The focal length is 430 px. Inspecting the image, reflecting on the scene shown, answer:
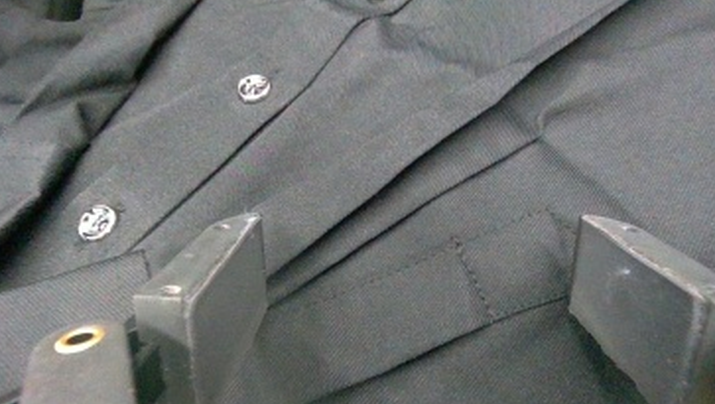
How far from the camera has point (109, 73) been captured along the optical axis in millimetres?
167

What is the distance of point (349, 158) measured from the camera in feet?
0.418

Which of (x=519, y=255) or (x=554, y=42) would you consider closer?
(x=519, y=255)

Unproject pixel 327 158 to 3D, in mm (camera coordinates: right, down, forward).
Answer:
(-9, -13, 130)

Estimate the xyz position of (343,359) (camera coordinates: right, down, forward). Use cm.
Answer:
(-0.3, 3.7, 10.0)

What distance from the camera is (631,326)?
0.231 feet

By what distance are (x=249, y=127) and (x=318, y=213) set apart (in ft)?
0.139

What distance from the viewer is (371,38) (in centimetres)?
15.1

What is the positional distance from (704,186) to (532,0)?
8.6 cm

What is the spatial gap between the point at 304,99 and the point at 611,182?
0.096 metres

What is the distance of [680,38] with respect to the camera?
13.5 centimetres

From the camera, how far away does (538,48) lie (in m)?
0.140

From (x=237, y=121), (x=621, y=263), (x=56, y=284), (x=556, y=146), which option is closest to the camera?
(x=621, y=263)

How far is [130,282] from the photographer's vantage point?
95mm

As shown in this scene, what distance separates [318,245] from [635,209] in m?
0.085

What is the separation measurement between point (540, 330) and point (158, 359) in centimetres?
8.1

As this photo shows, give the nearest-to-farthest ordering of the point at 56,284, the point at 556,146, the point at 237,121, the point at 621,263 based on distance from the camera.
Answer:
the point at 621,263 → the point at 56,284 → the point at 556,146 → the point at 237,121

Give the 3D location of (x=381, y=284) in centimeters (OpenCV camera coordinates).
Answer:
(0.6, 2.1, 10.8)

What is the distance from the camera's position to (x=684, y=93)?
0.124m

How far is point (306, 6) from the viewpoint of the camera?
0.166 meters

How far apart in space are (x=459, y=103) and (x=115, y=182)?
4.35 inches

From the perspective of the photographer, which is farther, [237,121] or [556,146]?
[237,121]
